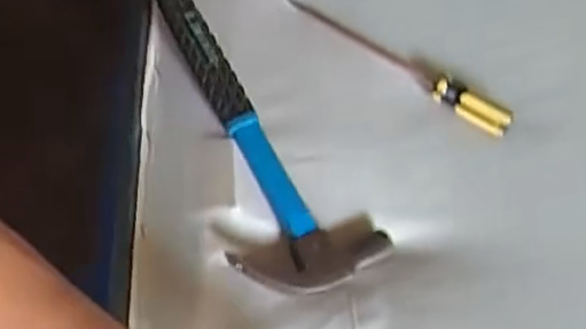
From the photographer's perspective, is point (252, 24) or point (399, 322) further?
point (252, 24)

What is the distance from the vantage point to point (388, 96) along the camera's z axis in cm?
53.7

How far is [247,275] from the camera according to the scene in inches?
18.68

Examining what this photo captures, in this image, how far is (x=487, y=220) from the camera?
507mm

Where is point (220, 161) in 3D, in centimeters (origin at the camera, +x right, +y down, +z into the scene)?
(-5.0, -0.2, 49.9)

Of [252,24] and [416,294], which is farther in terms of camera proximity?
[252,24]

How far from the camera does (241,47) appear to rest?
54.5 cm

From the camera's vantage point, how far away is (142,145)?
514 millimetres

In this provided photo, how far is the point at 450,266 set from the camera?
1.612ft

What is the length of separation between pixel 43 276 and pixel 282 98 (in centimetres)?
24.3

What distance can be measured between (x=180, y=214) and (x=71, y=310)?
15.4cm

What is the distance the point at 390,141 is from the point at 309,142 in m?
0.059

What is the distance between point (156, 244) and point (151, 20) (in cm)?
17.1

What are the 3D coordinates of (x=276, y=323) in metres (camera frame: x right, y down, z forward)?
(-0.010, 0.102, 0.462)

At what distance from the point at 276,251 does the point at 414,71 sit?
6.90 inches

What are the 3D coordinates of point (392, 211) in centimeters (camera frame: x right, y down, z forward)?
(6.9, 3.3, 50.5)

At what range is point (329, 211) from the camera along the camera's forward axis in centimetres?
50.4

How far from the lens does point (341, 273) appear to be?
464 millimetres

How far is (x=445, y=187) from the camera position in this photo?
1.686 ft

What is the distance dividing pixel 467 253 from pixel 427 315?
53 millimetres
